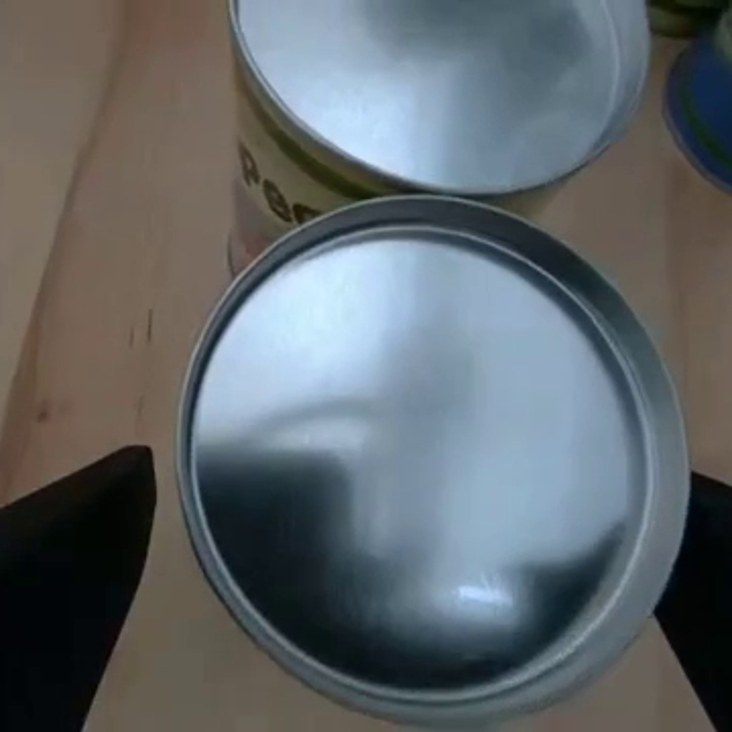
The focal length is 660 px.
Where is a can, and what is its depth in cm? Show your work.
Location: (411, 94)
Edge pixels: (238, 135), (619, 135)
Apparent span = 619 - 238 = 381 px
Actual span ~ 6.3 cm
Depth = focal length * actual span / apparent span = 660 * 6.3 / 381 = 10.9 cm
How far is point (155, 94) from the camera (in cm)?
19.8
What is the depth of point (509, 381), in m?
0.086
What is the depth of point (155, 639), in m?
0.162
